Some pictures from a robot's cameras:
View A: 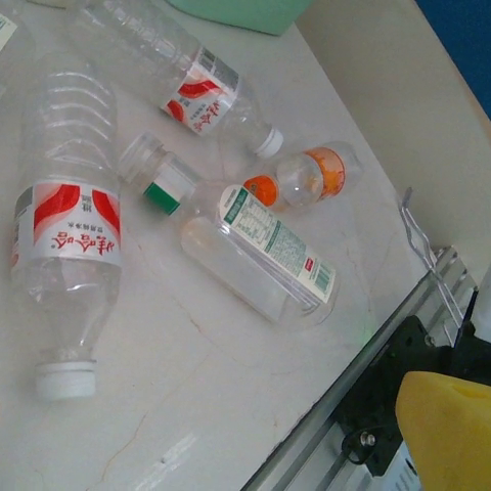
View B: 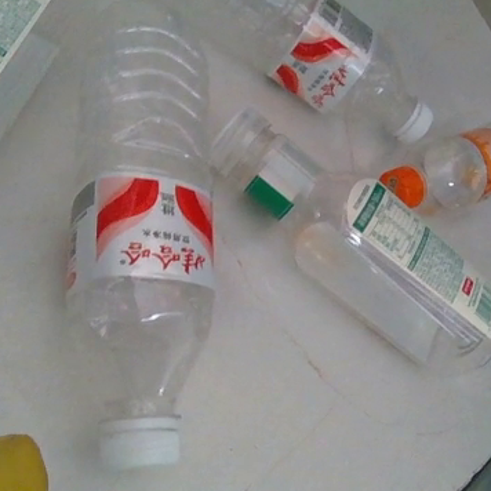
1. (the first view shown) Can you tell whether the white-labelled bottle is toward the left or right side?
left
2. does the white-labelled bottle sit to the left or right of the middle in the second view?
left
